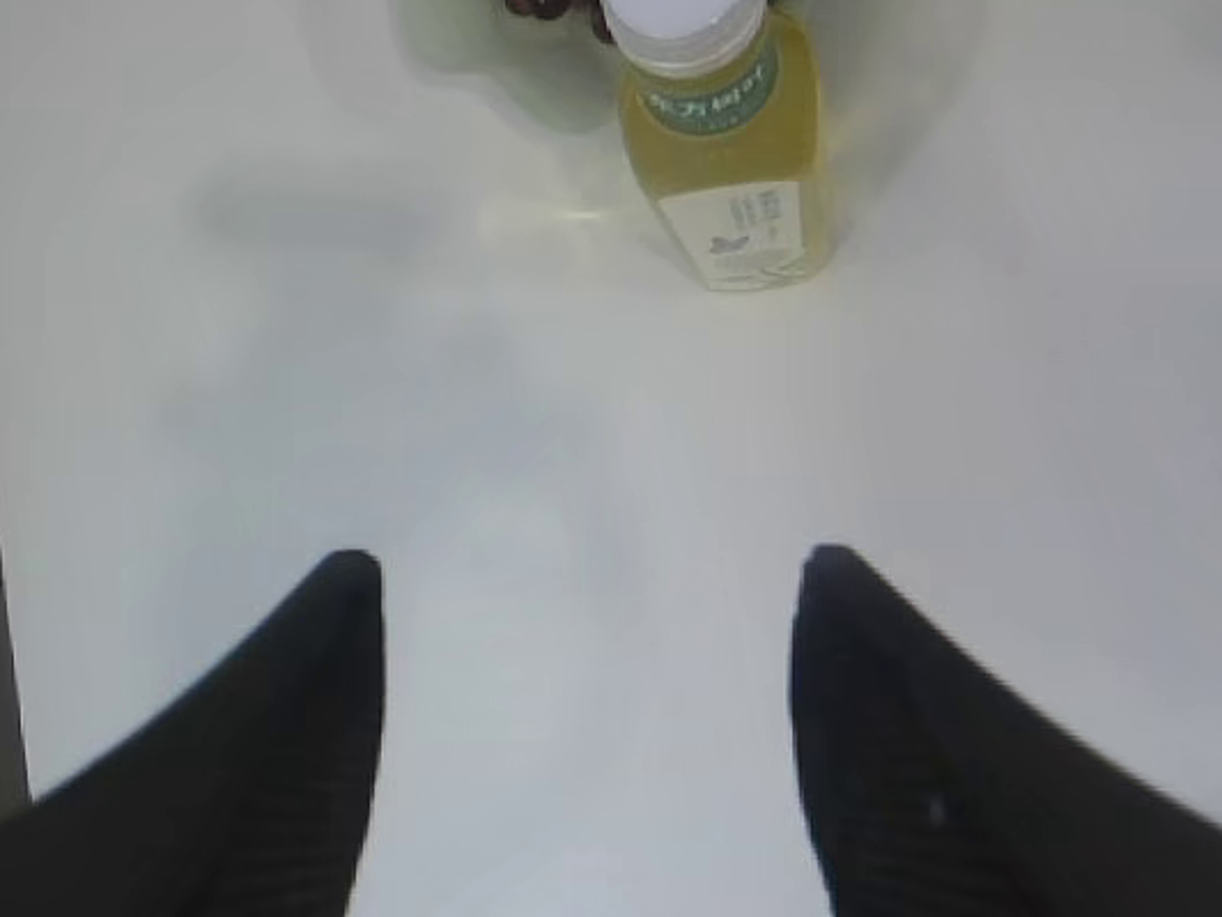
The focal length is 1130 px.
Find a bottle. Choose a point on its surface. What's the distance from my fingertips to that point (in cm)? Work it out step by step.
Where the fingertips would meet: pixel (585, 625), depth: about 12.0 cm
Bottle: pixel (717, 99), depth: about 30.7 cm
Ahead = object depth - fingertip depth = 30.7 - 12.0 = 18.7 cm
Right of the fingertips: about 4.0 cm
Down from the fingertips: about -9.4 cm
Total distance = sqrt(ahead^2 + right^2 + down^2) = sqrt(18.7^2 + 4.0^2 + (-9.4)^2) = 21.3 cm
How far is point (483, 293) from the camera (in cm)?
49.6
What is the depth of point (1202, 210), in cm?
42.6
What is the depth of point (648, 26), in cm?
27.8
